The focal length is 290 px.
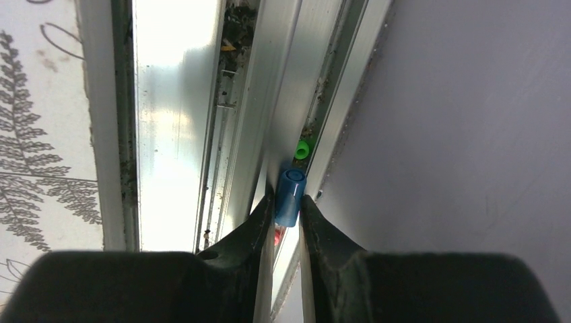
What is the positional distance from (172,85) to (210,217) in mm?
61

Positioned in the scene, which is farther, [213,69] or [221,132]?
[221,132]

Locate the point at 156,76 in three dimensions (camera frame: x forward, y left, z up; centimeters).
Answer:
(7.9, 3.6, 2.4)

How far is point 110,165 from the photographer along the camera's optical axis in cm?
8.2

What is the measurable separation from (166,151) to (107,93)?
26 mm

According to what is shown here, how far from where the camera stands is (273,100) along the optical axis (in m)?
0.089

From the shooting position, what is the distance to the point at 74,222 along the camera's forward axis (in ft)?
0.262

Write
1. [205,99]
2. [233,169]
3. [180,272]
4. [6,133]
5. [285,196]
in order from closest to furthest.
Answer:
[180,272] → [6,133] → [205,99] → [233,169] → [285,196]

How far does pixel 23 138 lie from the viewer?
0.064m

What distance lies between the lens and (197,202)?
0.109 meters

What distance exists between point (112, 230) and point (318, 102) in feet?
0.308

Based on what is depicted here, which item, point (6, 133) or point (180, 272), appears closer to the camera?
point (180, 272)

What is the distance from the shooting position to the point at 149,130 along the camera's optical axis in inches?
3.47

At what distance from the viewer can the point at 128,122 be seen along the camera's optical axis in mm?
86

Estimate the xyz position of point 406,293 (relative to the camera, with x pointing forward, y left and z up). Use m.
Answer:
(0.031, -0.013, -0.014)

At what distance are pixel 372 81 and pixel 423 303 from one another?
10.3 centimetres

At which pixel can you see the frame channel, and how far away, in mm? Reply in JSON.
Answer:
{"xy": [316, 101], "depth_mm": 130}

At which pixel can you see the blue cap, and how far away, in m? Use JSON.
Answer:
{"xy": [289, 195], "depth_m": 0.135}

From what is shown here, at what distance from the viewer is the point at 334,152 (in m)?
0.143
